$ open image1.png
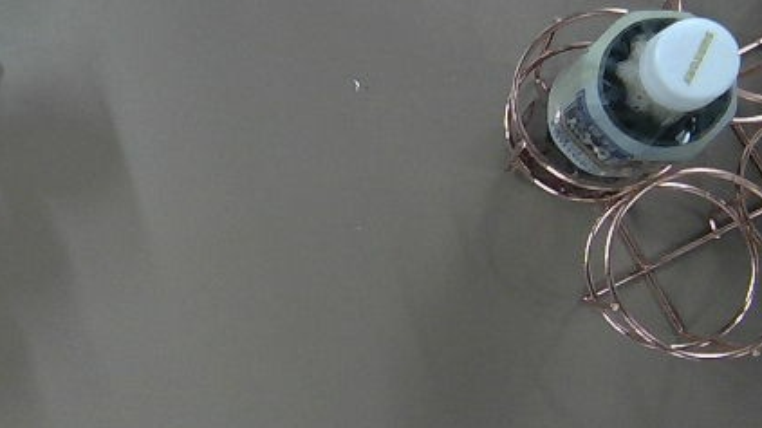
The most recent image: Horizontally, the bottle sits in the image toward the right.
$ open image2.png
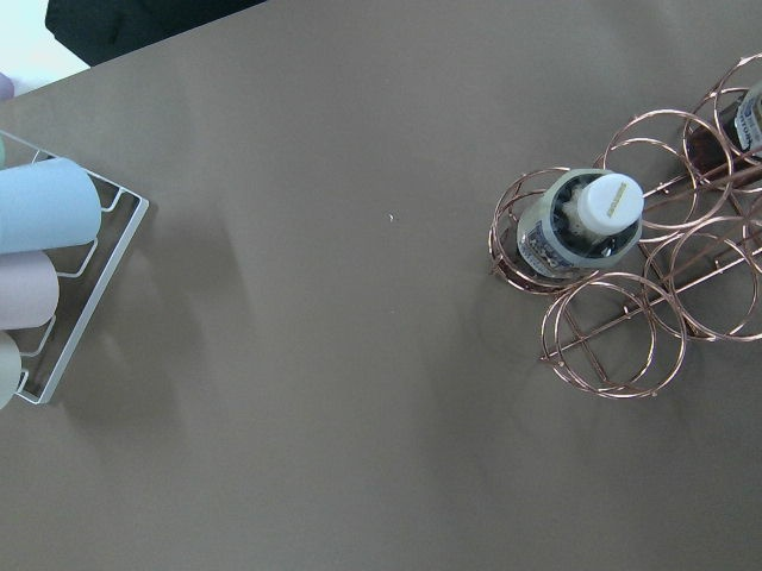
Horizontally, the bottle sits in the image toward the right.
